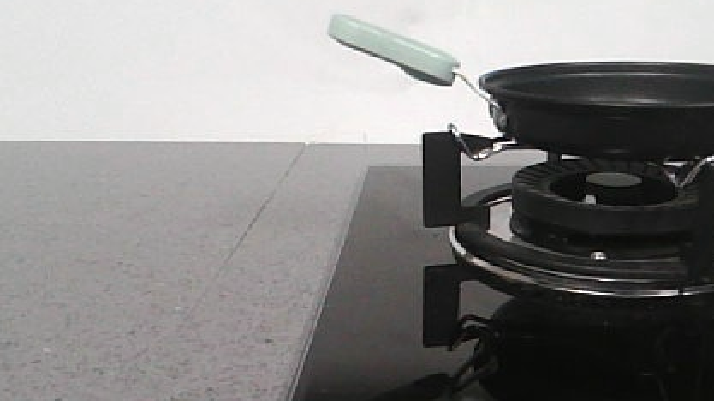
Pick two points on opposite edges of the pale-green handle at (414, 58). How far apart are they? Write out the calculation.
True size: about 6.6 cm
Endpoints: (329, 27), (461, 76)
Size in the image = sqrt((461 - 329)^2 + (76 - 27)^2) = 141 px
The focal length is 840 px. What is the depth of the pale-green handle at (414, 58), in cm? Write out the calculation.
Distance = focal length * true size / size in the image = 840 * 6.6 / 141 = 39.3 cm
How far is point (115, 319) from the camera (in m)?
0.379
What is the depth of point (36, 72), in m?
0.694
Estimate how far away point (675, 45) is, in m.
0.690
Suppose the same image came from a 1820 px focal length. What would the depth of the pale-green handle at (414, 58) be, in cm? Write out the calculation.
Distance = focal length * true size / size in the image = 1820 * 6.6 / 141 = 85.2 cm
